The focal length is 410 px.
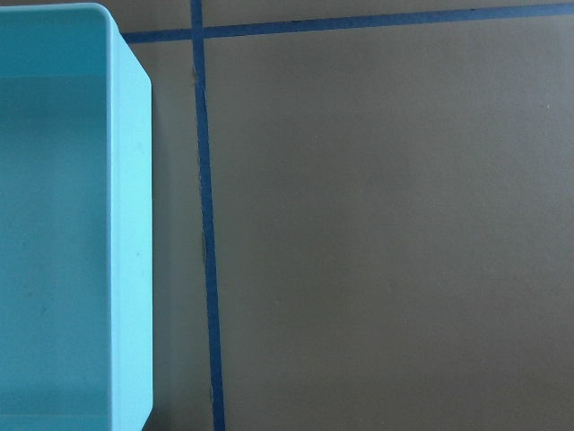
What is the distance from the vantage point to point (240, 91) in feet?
1.228

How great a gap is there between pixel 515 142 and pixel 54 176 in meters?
0.414

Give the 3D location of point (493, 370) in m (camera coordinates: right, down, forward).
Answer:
(0.181, 0.137, 0.364)

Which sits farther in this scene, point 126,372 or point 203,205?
point 203,205

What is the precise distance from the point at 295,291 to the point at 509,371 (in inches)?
7.91

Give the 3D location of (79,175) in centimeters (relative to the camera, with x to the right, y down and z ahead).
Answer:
(-18.7, -3.5, 37.2)

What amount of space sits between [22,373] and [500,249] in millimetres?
440

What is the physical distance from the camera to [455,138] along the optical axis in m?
0.370

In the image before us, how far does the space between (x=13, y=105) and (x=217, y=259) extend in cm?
23.2

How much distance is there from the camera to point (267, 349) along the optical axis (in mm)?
368

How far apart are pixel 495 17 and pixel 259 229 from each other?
28.6 centimetres

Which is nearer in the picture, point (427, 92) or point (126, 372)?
point (126, 372)

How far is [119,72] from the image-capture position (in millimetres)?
284

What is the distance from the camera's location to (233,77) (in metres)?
0.375

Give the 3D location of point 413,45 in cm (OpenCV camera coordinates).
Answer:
(11.3, -15.2, 37.3)

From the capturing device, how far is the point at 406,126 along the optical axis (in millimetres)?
371

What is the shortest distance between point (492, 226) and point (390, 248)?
0.304 ft

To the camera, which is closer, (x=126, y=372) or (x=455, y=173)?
(x=126, y=372)

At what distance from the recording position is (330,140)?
0.372 meters

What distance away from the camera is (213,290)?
0.370m

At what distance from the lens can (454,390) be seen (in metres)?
0.364
